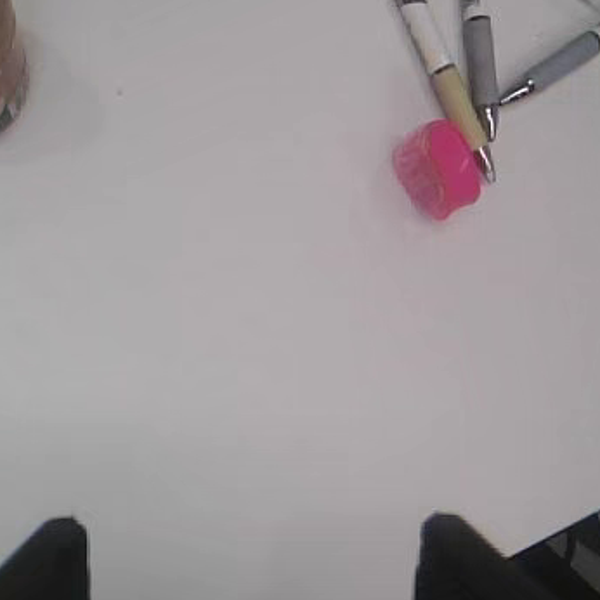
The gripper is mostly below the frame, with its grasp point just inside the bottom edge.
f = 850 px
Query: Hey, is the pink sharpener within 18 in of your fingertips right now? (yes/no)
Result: yes
